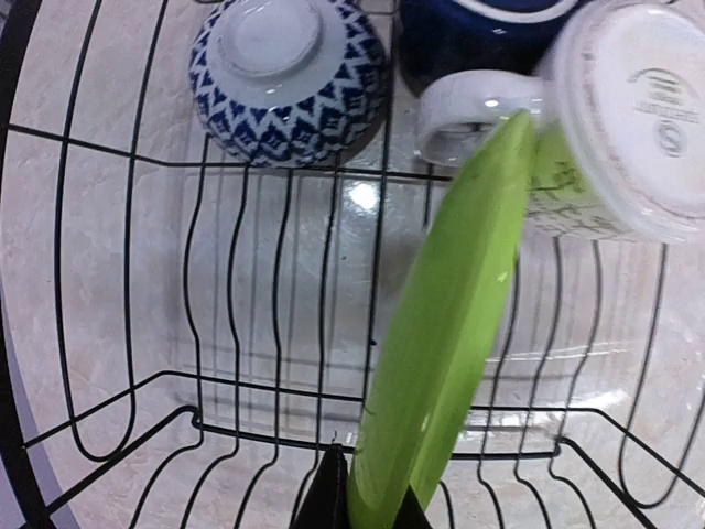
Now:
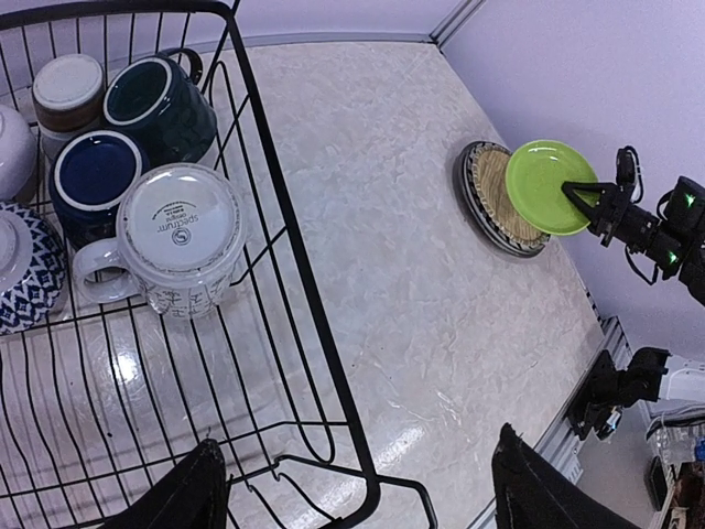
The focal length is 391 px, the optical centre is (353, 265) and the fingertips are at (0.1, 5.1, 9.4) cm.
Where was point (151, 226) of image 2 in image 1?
[625, 92]
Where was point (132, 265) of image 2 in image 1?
[577, 146]
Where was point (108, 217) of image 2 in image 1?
[502, 38]
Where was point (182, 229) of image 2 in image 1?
[673, 126]
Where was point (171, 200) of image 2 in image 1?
[662, 64]
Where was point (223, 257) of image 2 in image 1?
out of view
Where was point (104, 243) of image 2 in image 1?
[514, 78]
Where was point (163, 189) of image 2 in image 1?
[653, 38]
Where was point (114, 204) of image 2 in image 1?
[530, 20]
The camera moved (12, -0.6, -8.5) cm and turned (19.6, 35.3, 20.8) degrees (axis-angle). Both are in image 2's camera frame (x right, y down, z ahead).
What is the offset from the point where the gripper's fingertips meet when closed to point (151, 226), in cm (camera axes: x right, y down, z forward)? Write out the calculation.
Same point in image 1: (625, 92)
Lens distortion: too large to triangulate
Depth by eye: about 21.5 cm
Right of the camera: about -12.3 cm
Down from the camera: about -2.4 cm
From the fingertips = (right, down, depth) - fingertips = (-12.3, -2.4, 21.5) - (0.1, 5.1, 9.4) = (-12.4, -7.5, 12.1) cm
Is that point where the fingertips would close? no
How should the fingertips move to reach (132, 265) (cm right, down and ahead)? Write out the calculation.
Same point in image 1: (577, 146)
Lens distortion: too large to triangulate
Depth by eye: about 20.7 cm
Right of the camera: about -13.1 cm
Down from the camera: about 0.0 cm
From the fingertips = (right, down, depth) - fingertips = (-13.1, 0.0, 20.7) - (0.1, 5.1, 9.4) = (-13.2, -5.1, 11.3) cm
Is that point where the fingertips would close? no
